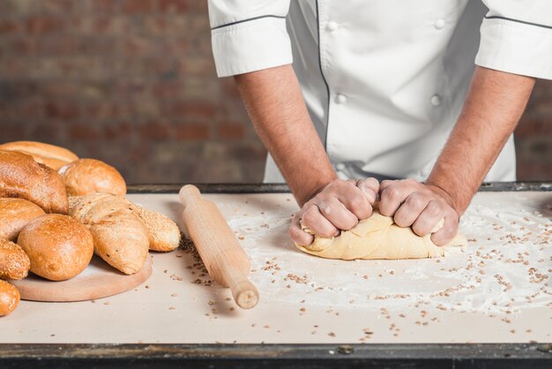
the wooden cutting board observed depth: 154 centimetres.
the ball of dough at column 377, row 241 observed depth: 167 centimetres.
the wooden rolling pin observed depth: 163 centimetres.
